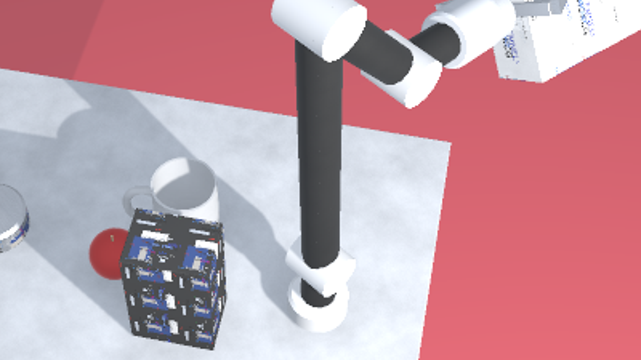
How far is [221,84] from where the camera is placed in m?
2.784

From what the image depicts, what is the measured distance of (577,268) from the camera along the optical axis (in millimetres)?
2534

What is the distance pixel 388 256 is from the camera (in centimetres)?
143.9

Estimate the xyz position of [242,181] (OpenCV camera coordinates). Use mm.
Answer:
(-97, 2, 1493)

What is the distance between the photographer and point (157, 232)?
4.113 feet

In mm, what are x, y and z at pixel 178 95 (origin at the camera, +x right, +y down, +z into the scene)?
(-327, -196, 2760)

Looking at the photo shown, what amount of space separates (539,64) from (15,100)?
685mm

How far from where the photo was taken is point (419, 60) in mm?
1120

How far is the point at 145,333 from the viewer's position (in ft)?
4.439

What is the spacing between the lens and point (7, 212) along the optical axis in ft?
4.631

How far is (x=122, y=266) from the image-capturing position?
1.238 metres

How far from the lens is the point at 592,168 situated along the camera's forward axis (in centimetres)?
268.3

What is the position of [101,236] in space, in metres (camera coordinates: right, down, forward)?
(-0.252, 0.065, 1.376)
